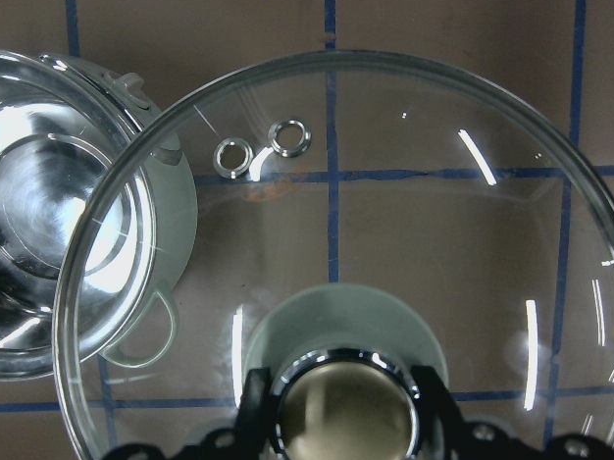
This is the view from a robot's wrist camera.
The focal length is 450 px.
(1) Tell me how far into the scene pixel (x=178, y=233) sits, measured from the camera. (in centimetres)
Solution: 37 centimeters.
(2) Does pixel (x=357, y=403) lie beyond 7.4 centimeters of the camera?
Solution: Yep.
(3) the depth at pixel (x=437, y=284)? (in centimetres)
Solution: 46 centimeters.
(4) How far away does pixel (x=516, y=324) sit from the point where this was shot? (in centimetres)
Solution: 46 centimeters.
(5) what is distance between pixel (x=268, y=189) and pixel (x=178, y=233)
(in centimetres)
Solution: 10 centimeters.
